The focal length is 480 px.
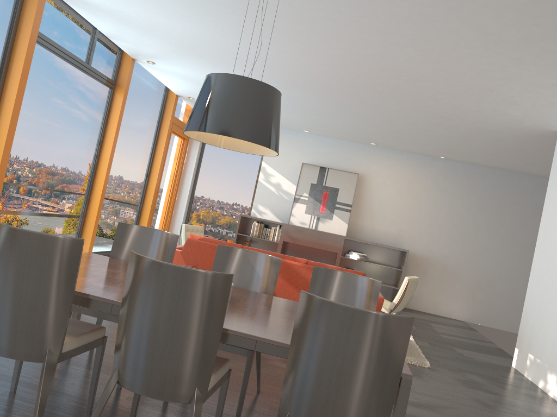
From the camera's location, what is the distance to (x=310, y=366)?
1.93 metres

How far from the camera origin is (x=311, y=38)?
5032 millimetres

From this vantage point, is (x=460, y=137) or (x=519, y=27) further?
(x=460, y=137)

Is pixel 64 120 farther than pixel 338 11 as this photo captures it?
Yes

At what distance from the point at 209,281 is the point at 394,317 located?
751 millimetres

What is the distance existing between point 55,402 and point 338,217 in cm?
763

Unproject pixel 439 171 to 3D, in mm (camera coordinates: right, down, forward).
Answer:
(3315, -679, 9915)

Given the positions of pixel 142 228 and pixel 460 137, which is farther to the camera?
pixel 460 137

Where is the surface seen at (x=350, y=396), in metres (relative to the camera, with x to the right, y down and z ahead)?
(0.28, 0.75, 1.89)

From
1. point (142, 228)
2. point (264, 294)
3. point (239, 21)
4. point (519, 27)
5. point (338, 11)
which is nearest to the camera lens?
point (264, 294)

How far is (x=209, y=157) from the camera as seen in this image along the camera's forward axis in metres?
10.6

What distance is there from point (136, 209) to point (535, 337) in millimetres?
6758

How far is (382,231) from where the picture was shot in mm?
9997

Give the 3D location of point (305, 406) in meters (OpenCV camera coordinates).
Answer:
(0.11, 0.82, 1.95)

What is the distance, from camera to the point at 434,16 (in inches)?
157

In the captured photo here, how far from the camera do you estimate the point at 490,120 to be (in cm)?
657

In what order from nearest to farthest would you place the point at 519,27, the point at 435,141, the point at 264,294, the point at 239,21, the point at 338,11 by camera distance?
1. the point at 264,294
2. the point at 519,27
3. the point at 338,11
4. the point at 239,21
5. the point at 435,141

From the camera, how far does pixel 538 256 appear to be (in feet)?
20.2

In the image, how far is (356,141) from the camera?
1008cm

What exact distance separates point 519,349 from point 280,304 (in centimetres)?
452

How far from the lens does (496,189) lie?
975cm

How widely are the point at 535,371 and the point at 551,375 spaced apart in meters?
0.40

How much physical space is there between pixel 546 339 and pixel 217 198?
22.7 feet
